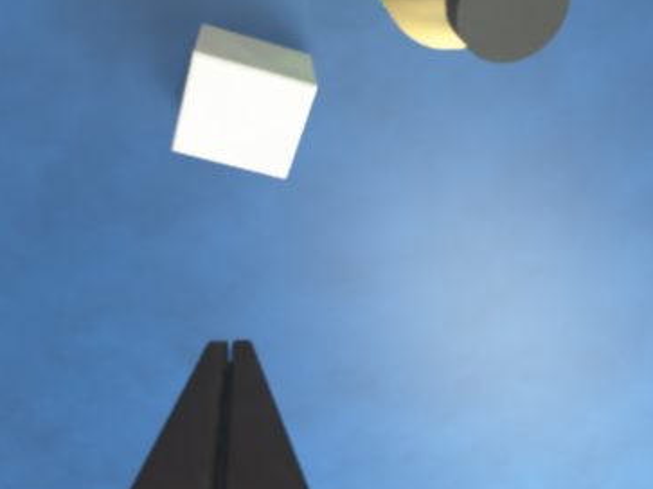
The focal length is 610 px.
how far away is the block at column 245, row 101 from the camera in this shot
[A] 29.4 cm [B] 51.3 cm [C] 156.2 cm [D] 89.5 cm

[A]

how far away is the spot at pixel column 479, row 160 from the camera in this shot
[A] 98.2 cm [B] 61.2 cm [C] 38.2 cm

[C]

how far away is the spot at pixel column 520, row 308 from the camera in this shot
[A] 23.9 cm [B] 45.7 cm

[B]

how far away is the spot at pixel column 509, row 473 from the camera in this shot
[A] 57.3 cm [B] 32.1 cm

[A]

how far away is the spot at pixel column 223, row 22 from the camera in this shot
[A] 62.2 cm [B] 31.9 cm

[B]

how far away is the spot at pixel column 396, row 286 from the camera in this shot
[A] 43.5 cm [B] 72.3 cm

[A]

